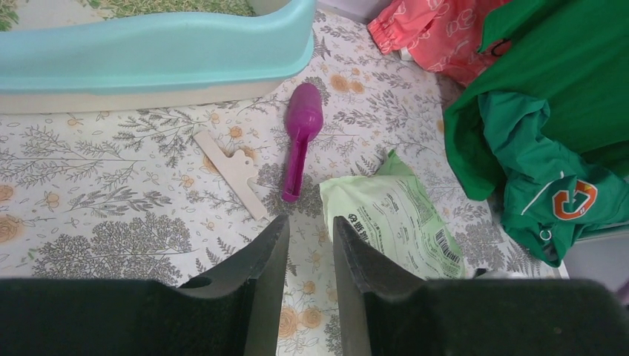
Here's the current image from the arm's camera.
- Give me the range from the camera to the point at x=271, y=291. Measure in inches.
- ~3.6 in
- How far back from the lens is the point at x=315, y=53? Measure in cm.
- ~61.0 cm
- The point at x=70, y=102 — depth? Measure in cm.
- ~35.4 cm
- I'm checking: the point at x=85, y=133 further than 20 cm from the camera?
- yes
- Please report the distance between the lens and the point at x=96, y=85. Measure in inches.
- ~12.8 in
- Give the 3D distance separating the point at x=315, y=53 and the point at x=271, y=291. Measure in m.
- ~0.589 m
